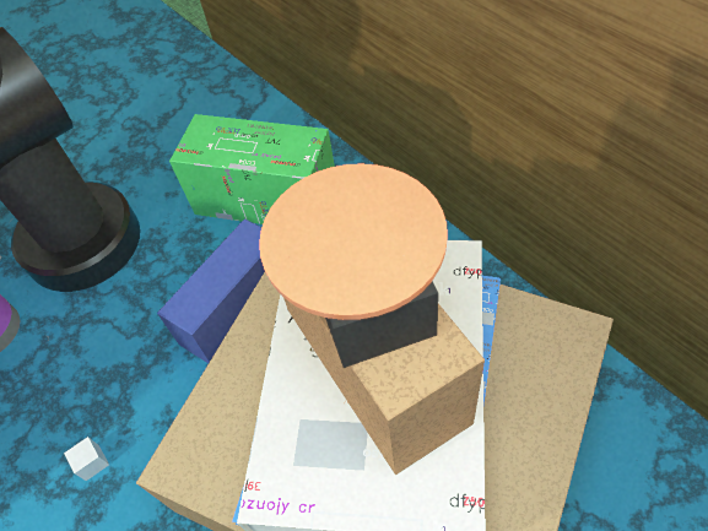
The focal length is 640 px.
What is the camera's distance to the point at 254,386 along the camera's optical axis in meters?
0.451

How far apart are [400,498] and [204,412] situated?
0.521 feet

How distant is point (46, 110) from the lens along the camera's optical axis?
0.487 metres

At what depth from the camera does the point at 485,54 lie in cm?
64.5

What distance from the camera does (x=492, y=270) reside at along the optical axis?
1.909 ft

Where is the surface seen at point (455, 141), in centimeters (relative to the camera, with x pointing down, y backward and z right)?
(-15.1, -77.9, 12.4)

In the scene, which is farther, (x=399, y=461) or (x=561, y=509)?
(x=561, y=509)

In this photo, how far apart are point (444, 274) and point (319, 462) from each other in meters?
0.153

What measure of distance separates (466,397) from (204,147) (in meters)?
0.372

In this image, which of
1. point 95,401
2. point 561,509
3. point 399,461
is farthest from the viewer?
point 95,401

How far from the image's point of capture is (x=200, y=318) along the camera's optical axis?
1.682ft

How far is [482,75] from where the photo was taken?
667 millimetres

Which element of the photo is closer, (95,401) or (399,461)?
(399,461)

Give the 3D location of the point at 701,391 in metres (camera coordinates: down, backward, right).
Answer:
(0.140, -0.697, 0.384)

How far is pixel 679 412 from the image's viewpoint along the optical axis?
49.2 cm

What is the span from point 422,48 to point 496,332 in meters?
0.394

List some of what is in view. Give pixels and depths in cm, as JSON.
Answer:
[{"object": "box", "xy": [246, 164], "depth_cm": 57.6}, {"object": "block", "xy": [215, 293], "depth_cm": 52.5}, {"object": "coaster", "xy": [354, 242], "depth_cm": 29.5}]

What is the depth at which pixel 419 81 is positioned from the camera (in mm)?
764
